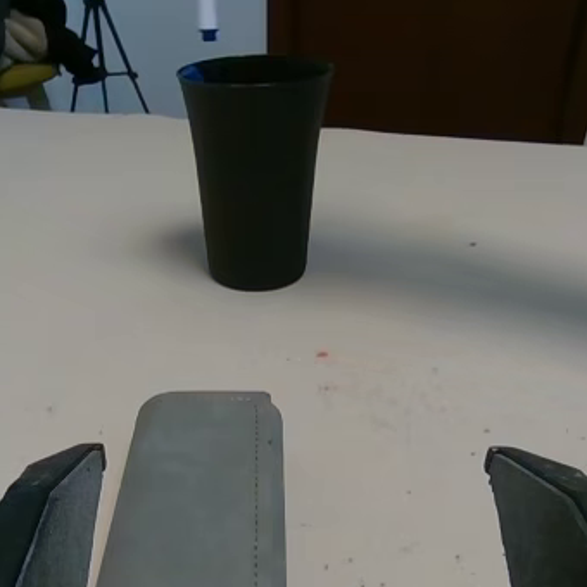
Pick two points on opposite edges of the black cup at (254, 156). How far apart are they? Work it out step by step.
Actual size ~ 13.2 cm
Edge pixels: (254, 56), (254, 289)
Apparent size = 289 - 56 = 233 px
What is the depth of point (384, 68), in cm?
183.0
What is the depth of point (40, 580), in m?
0.088
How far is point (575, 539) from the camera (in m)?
0.090
